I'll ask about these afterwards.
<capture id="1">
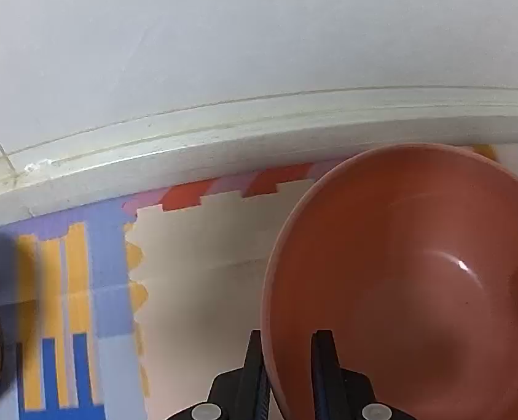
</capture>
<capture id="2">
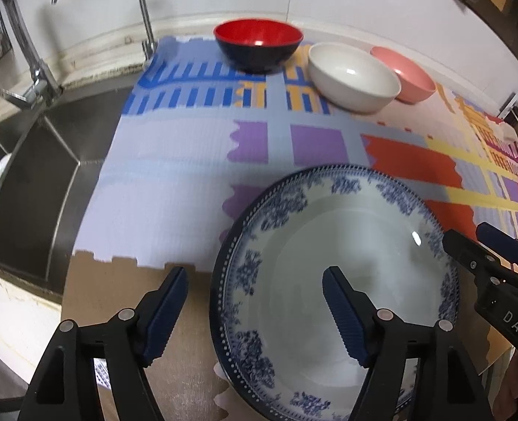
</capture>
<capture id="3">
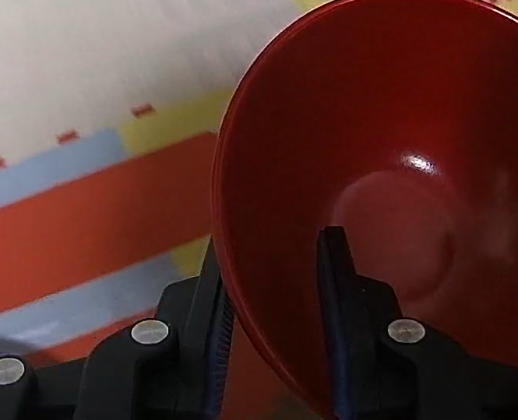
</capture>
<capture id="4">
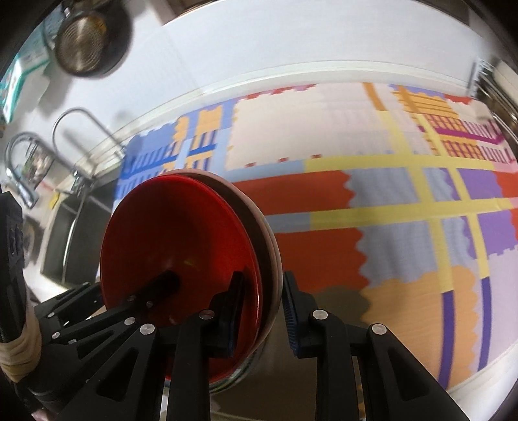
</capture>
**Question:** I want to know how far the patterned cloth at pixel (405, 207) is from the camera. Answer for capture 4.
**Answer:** About 20.7cm.

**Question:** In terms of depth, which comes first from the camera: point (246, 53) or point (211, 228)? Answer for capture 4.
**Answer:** Point (211, 228).

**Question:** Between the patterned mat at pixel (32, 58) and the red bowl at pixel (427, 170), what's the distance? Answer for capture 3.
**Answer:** About 26.7cm.

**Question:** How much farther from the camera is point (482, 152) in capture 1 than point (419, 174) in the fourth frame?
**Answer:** 7.2cm.

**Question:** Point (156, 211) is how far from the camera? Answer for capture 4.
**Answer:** About 13.2cm.

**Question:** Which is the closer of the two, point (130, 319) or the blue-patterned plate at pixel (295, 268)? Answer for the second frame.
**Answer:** Point (130, 319).

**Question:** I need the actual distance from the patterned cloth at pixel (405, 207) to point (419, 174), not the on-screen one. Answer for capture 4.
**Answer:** About 7.0cm.

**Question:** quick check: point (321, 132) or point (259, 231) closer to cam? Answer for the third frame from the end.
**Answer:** Point (259, 231).

